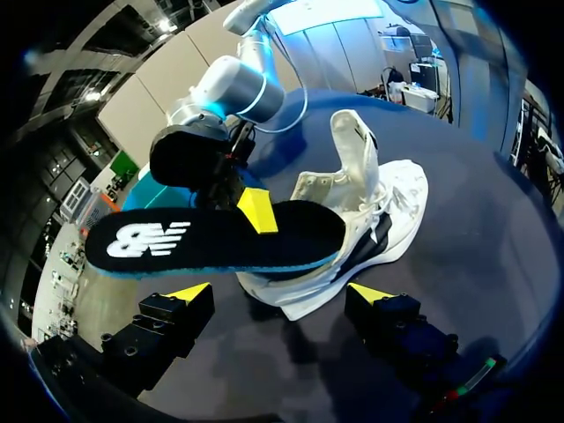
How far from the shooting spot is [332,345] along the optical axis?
0.579 ft

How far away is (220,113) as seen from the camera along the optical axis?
255 mm

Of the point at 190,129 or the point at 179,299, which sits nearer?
the point at 179,299

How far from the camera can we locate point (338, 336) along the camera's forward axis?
0.180m

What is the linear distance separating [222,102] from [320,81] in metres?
2.234

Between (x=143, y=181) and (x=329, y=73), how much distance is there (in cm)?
233.0

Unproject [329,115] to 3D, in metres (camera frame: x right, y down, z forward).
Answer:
(0.153, -0.315, 0.513)

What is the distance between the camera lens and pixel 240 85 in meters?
0.234

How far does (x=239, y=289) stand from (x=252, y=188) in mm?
192

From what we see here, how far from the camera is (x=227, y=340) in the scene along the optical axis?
0.748ft

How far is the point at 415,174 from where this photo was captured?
0.642 ft

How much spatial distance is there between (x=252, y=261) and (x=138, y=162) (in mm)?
2784

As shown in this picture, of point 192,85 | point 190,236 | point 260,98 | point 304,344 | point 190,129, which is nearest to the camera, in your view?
point 190,236

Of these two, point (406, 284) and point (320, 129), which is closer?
point (406, 284)

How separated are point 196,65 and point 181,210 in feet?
7.574

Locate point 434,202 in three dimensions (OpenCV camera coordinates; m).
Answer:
(0.241, -0.022, 0.219)

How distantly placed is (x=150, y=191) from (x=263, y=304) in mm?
667

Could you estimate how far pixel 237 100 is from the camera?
0.827ft

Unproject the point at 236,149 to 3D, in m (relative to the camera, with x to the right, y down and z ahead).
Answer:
(-0.046, -0.070, 0.185)

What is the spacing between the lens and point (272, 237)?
0.478 ft

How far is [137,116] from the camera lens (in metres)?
1.579

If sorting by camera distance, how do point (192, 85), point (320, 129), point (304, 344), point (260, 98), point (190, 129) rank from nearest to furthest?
point (190, 129) < point (304, 344) < point (260, 98) < point (320, 129) < point (192, 85)

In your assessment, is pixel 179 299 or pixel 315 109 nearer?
pixel 179 299
